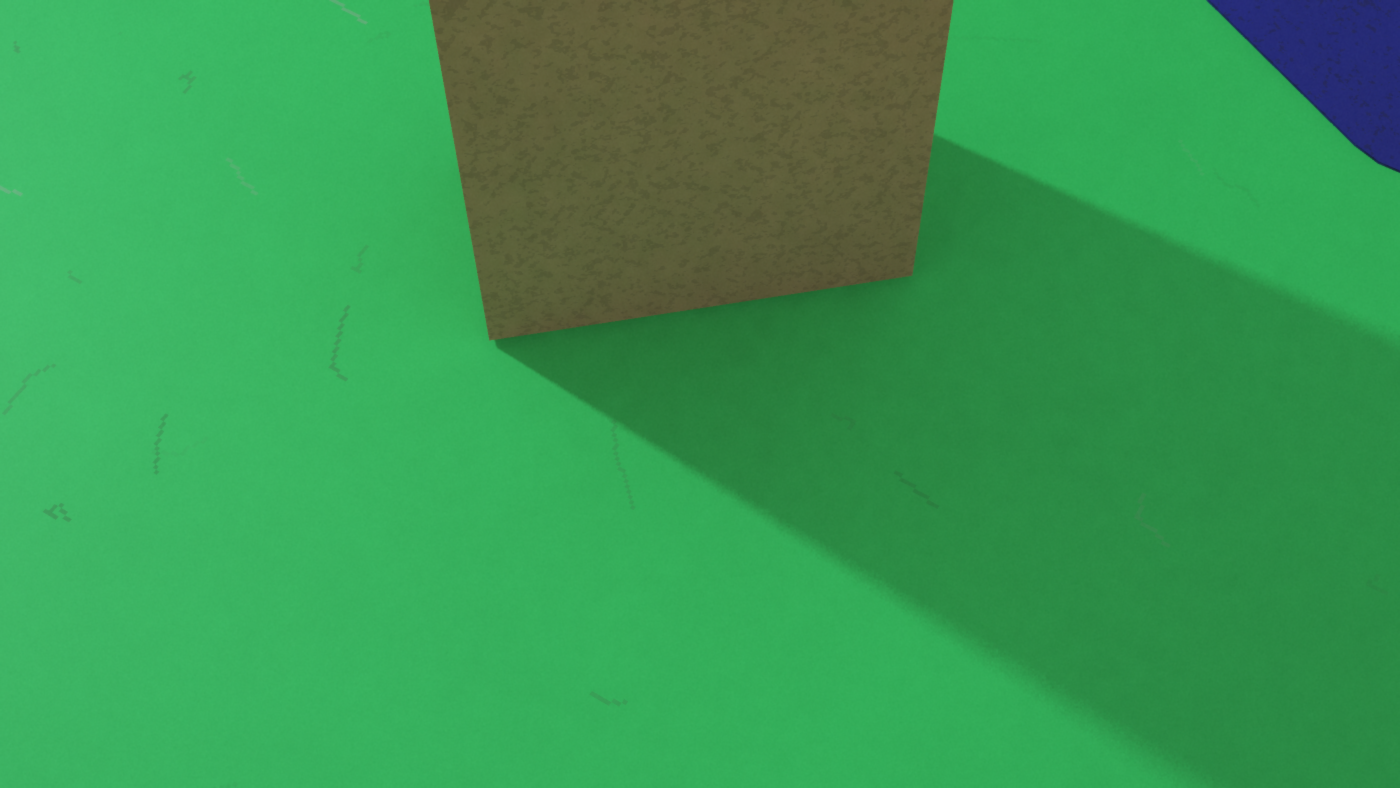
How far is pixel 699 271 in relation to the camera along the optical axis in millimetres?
323

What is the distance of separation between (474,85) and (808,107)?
5.2 cm

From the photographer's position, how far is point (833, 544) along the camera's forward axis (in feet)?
1.012

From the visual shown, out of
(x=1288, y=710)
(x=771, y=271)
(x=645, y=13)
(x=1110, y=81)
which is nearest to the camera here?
(x=645, y=13)

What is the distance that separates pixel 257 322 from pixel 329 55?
0.061 metres

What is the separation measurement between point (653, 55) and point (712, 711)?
9.9 cm

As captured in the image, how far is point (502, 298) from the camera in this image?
319 millimetres

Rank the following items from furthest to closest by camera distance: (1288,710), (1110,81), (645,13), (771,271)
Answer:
(1110,81) → (771,271) → (1288,710) → (645,13)

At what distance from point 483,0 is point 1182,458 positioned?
0.452ft

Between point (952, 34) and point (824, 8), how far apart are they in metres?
0.098

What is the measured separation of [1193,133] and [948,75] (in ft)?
0.151

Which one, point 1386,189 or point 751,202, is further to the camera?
point 1386,189

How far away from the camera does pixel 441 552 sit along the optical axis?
308 millimetres

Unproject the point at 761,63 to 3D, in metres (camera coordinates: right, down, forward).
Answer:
(0.009, -0.048, 0.282)

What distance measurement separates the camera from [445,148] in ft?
1.155

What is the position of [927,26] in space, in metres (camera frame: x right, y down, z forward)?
(0.033, -0.054, 0.281)

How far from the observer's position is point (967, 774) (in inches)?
11.33

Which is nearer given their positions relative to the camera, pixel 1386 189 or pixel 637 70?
pixel 637 70

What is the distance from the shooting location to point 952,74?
1.184ft

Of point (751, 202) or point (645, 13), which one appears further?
point (751, 202)

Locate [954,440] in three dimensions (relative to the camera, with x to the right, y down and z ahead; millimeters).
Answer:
(42, 8, 319)

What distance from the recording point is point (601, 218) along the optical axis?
0.306 meters

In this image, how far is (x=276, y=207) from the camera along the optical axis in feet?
1.132
